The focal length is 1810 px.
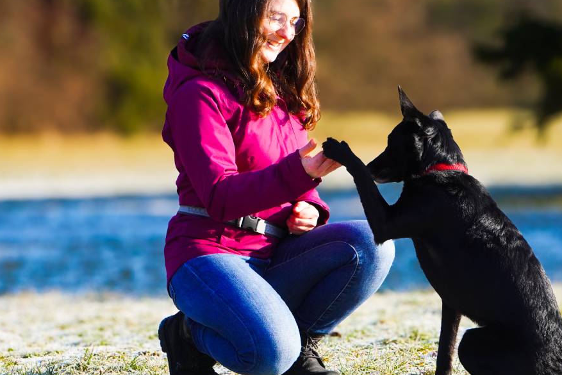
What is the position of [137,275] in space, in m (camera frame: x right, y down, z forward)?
(-1.46, 0.90, 18.50)

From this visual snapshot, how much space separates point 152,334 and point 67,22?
5117 cm

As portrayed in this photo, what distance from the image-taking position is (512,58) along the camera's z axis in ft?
92.6

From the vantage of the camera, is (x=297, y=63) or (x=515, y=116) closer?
(x=297, y=63)

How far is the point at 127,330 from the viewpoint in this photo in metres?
10.3

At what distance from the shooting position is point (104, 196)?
35.4 meters

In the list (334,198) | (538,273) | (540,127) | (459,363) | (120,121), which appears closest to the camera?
(538,273)

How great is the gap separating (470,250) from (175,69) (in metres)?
1.39

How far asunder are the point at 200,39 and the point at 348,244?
3.25ft

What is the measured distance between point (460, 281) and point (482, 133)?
60209 mm

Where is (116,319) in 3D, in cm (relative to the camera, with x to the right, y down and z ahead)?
(-103, 83, 1138)

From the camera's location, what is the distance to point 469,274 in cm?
637

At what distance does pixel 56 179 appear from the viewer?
1661 inches

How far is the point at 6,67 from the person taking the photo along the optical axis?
5553 cm

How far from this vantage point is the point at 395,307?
1210 cm

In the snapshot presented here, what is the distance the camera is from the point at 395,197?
103ft

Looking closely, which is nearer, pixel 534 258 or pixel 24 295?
pixel 534 258

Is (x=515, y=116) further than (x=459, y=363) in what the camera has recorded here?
Yes

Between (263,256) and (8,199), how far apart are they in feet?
91.5

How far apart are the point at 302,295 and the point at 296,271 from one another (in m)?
0.21

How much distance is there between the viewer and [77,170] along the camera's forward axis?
45.8 m

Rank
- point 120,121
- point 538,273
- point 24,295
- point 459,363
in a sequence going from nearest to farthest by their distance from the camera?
point 538,273 → point 459,363 → point 24,295 → point 120,121

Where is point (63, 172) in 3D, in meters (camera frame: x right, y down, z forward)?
(-5.42, -0.38, 45.18)
